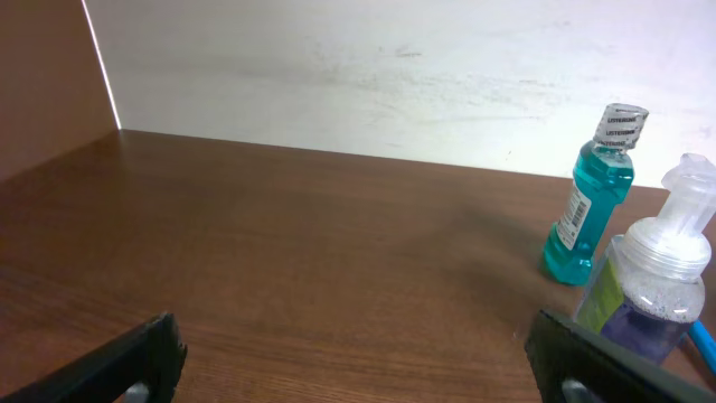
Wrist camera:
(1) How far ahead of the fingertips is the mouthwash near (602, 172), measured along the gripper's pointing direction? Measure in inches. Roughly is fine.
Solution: The mouthwash near (602, 172): 9 inches.
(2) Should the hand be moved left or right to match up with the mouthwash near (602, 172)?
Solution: Right, I think.
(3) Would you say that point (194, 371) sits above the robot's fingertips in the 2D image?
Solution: No.
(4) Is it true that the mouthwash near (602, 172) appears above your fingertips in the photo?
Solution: Yes.
